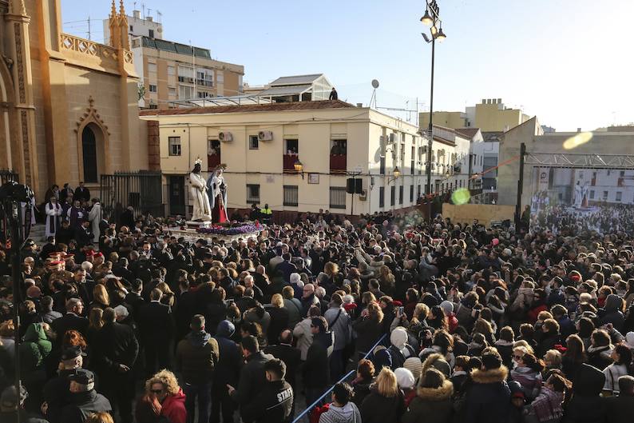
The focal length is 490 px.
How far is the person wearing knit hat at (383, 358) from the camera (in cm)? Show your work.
Edges: (377, 345), (377, 372)
Physical span ≈ 28.6 cm
Apparent span = 372 - 345 = 27 px
Distance from the camera = focal length · physical span / apparent span = 490 · 28.6 / 27 = 519.0 cm
